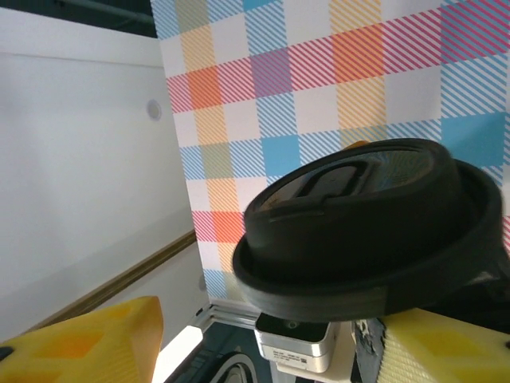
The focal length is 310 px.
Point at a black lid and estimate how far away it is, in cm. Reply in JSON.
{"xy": [360, 219], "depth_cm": 7.5}
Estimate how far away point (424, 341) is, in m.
0.069
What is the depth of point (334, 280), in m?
0.079
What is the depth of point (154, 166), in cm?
219.2
